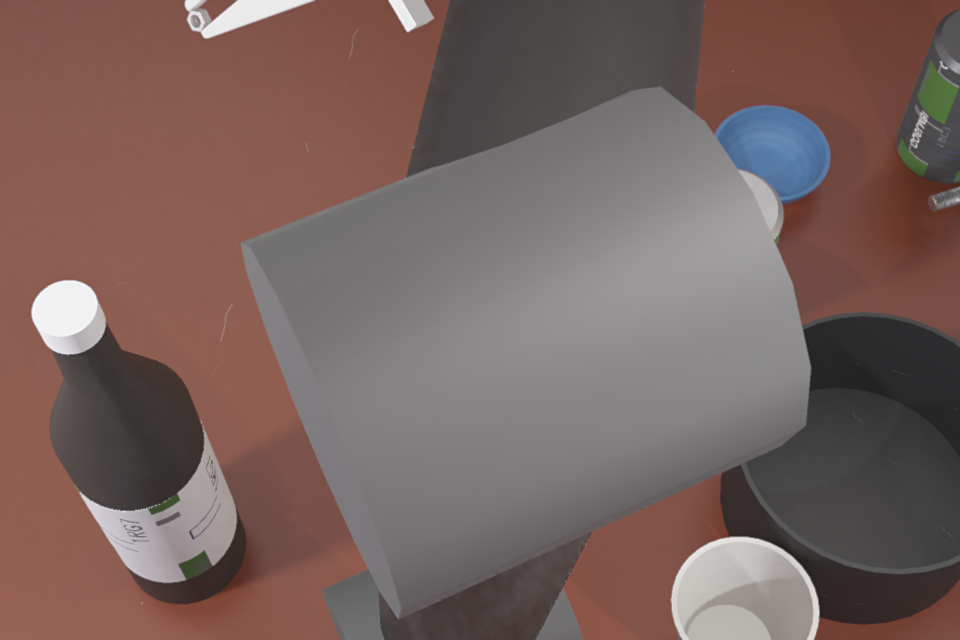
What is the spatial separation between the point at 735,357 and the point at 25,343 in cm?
80.8

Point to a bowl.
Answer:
(777, 149)

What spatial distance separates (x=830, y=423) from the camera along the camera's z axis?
98.7cm

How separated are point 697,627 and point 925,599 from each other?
137mm

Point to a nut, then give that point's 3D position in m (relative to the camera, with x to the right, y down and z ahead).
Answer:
(203, 19), at (-0.132, -0.144, 0.717)

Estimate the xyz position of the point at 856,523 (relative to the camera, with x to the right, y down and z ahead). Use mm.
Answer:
(239, 129, 952)

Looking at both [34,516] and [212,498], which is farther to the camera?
[34,516]

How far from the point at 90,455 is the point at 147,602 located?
20.4cm

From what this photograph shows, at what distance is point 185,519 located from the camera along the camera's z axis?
0.84m

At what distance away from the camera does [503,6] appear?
0.37 m

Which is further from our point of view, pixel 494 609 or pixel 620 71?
pixel 494 609

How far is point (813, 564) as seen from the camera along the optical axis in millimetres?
862

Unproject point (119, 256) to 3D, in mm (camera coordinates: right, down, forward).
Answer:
(-257, -45, 1068)

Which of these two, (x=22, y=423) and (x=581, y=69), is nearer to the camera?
(x=581, y=69)

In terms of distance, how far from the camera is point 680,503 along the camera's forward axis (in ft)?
3.17

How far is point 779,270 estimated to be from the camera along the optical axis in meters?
0.31

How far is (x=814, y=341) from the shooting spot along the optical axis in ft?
3.08

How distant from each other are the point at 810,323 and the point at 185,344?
1.379 feet

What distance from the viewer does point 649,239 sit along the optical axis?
309 mm
